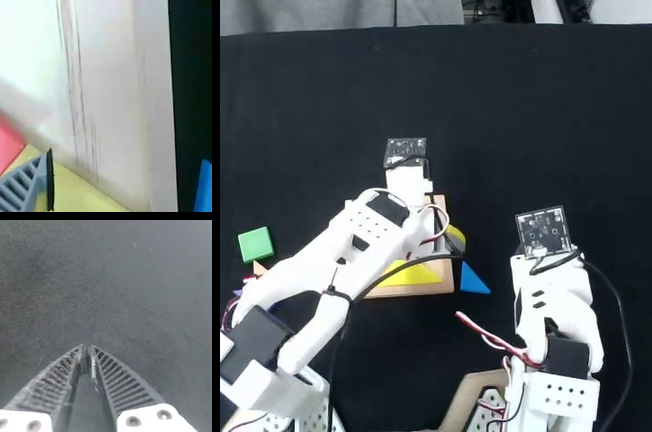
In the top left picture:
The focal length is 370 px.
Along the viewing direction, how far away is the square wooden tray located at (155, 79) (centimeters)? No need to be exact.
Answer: ~13 centimeters
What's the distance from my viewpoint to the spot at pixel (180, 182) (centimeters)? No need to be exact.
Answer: ~15 centimeters
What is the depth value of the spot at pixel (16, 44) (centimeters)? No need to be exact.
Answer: ~12 centimeters
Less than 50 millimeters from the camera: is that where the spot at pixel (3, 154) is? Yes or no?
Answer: no
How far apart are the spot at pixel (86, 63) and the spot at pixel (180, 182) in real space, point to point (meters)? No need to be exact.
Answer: ~0.06 meters
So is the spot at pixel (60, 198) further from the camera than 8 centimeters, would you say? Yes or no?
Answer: yes
